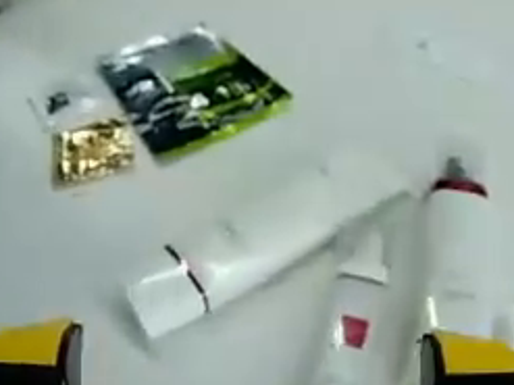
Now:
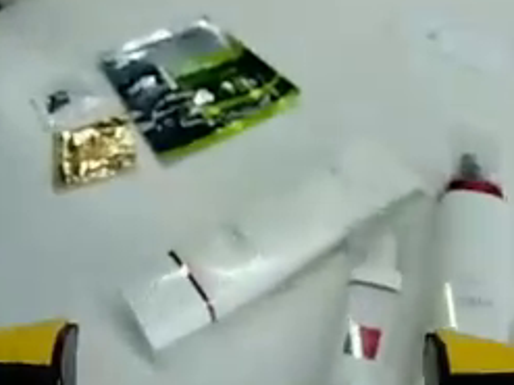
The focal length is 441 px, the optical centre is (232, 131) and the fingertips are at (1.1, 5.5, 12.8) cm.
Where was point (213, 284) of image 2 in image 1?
[208, 278]
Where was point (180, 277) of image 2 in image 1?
[179, 274]
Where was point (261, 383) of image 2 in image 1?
[252, 372]
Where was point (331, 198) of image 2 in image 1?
[321, 197]
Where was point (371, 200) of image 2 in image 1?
[360, 200]
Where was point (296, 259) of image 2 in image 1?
[287, 254]
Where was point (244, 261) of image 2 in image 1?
[238, 256]
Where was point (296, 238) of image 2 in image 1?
[287, 234]
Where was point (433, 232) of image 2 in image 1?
[419, 229]
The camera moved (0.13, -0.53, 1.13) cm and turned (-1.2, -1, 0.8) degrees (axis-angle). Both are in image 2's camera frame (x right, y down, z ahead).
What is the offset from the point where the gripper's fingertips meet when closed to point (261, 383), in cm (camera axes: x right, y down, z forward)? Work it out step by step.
In image 1: (252, 372)
Lens distortion: too large to triangulate
Depth by eye ~ 19.0 cm
Right of the camera ~ 1.4 cm
Down from the camera ~ 12.4 cm
From the fingertips = (right, down, depth) - fingertips = (1.4, 12.4, 19.0) - (1.1, 5.5, 12.8) = (0.3, 6.9, 6.2) cm
Between the fingers? no
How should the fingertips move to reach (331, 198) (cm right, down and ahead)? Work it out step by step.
In image 1: (321, 197)
Lens distortion: too large to triangulate
Depth by eye ~ 24.5 cm
Right of the camera = (x - centre x) * depth / focal length = (331 - 232) * 24.5 / 441 = 5.5 cm
Down from the camera = (y - centre y) * depth / focal length = (198 - 131) * 24.5 / 441 = 3.7 cm
From the fingertips = (right, down, depth) - fingertips = (5.5, 3.7, 24.5) - (1.1, 5.5, 12.8) = (4.4, -1.8, 11.7) cm
Between the fingers? no
